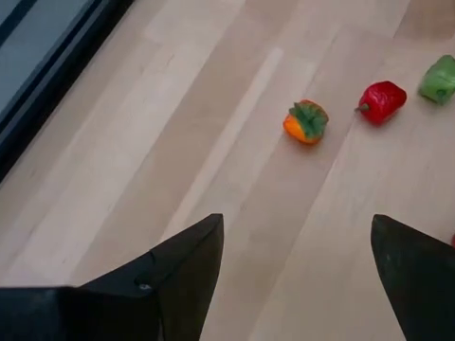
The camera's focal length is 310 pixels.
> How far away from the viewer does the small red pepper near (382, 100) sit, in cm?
23.5 centimeters, roughly.
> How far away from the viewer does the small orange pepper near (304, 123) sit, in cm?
23.1 centimeters, roughly.
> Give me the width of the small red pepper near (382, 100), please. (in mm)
About 33 millimeters.
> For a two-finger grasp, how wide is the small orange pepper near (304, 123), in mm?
Around 30 millimeters across.
